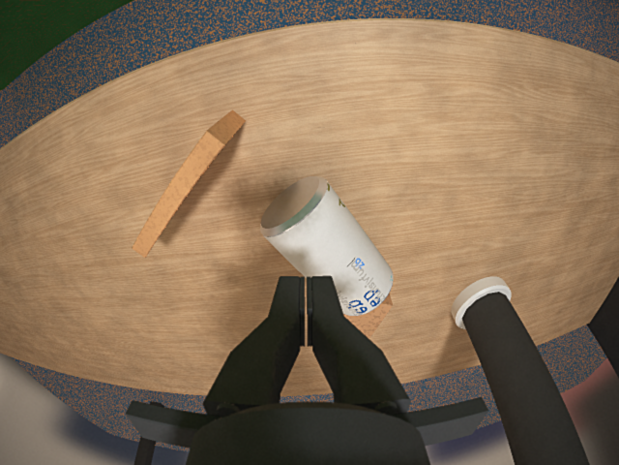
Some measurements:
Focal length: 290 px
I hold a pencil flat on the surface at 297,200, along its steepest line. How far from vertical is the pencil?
0°
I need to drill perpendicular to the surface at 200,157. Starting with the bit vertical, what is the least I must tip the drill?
0°
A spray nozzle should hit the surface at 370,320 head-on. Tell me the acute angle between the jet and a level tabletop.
90°
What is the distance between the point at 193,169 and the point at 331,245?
11.0 cm
